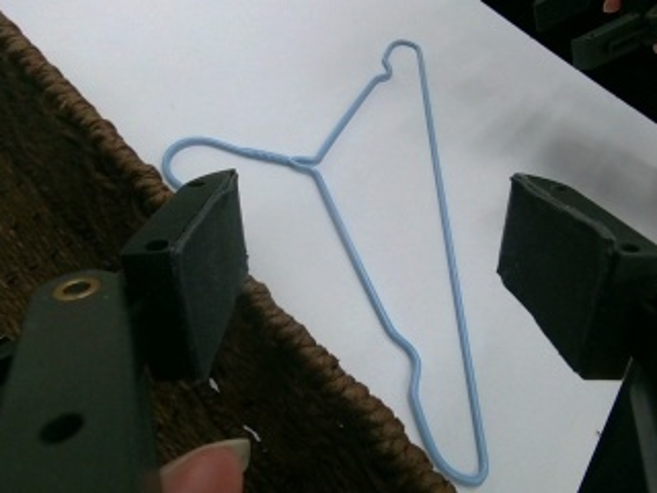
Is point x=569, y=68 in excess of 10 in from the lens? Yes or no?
yes

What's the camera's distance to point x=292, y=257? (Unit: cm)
It's 27.3 cm away.

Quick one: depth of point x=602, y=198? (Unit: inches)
Estimated at 15.5 in.

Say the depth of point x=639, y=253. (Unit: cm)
Approximately 7.3 cm.

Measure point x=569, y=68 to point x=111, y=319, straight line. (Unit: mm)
Roughly 596 mm in a straight line.

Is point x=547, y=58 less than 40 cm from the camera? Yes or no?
no

